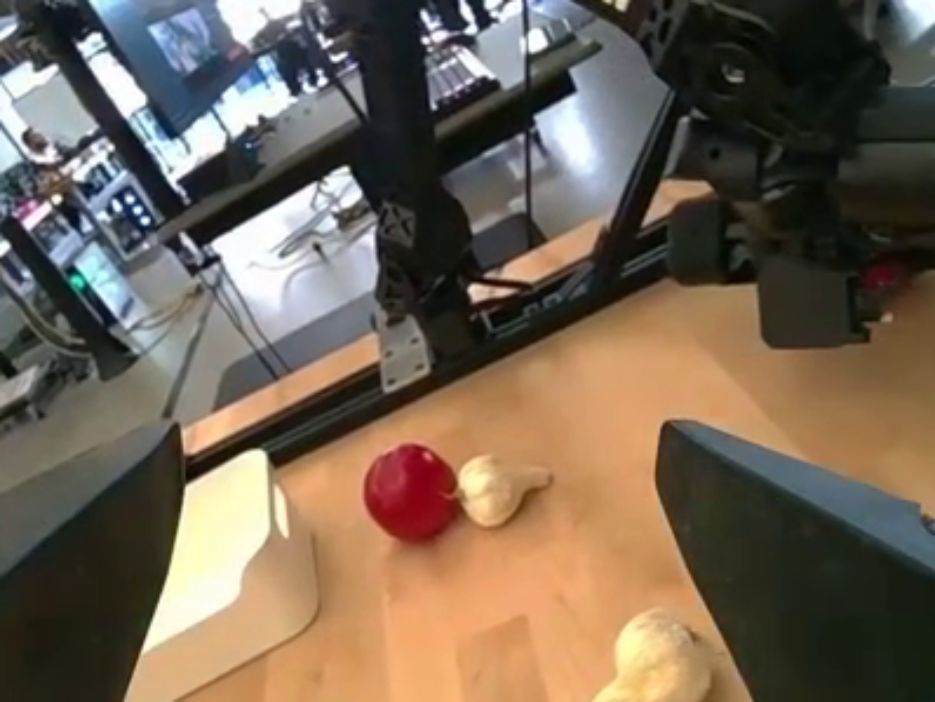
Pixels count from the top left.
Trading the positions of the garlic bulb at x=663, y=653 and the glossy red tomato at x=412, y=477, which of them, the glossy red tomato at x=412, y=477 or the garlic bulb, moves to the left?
the garlic bulb
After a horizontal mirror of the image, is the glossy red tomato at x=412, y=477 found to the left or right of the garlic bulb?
right
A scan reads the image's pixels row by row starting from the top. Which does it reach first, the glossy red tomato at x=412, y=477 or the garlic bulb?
the glossy red tomato
